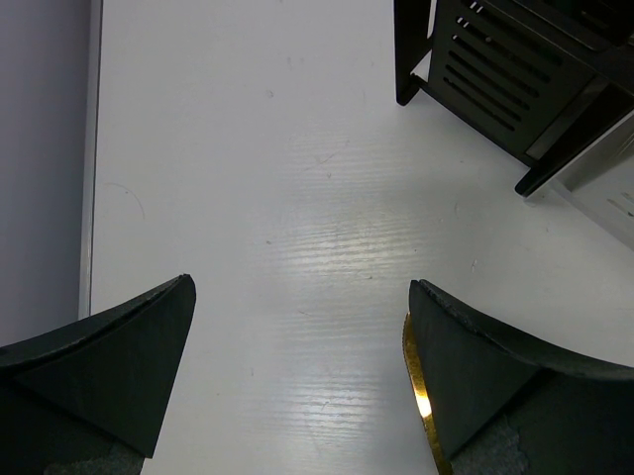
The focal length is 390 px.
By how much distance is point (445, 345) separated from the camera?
11.0 centimetres

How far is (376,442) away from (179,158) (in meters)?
0.26

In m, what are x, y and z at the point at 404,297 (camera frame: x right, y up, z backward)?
(0.059, -0.038, -0.259)

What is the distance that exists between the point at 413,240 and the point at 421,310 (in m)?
0.13

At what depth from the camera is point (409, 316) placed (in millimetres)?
256

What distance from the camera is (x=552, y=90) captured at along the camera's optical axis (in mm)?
165

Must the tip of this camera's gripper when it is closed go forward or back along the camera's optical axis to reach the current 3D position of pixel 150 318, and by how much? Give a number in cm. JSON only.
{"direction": "back", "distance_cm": 3.7}

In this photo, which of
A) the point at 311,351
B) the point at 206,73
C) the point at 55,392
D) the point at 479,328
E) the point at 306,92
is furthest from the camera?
the point at 206,73

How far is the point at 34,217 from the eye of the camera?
0.32 m

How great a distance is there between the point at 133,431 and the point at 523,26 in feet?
0.59

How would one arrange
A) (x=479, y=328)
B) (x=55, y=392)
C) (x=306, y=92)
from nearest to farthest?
(x=55, y=392) → (x=479, y=328) → (x=306, y=92)

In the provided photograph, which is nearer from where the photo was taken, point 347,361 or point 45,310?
point 347,361

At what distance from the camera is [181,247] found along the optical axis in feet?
0.99

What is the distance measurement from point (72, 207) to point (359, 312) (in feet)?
0.93

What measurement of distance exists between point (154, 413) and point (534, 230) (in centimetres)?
23.6

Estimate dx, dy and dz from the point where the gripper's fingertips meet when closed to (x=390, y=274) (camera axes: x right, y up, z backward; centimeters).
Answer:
(5.7, -0.6, -11.3)

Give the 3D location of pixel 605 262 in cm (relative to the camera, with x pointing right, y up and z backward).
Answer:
(17.8, -1.4, -23.4)

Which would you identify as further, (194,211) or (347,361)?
(194,211)

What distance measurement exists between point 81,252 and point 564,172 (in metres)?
0.37

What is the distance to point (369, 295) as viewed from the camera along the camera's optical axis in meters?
0.26

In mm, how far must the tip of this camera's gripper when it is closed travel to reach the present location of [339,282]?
123

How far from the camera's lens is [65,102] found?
1.190 ft

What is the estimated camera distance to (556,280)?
0.24m

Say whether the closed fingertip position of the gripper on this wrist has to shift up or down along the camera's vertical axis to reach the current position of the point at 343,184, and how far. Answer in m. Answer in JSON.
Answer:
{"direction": "up", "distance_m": 0.057}

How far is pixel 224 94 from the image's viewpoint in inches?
12.23

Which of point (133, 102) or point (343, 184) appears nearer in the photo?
point (343, 184)

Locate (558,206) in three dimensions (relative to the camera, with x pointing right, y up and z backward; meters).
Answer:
(0.154, 0.021, -0.244)
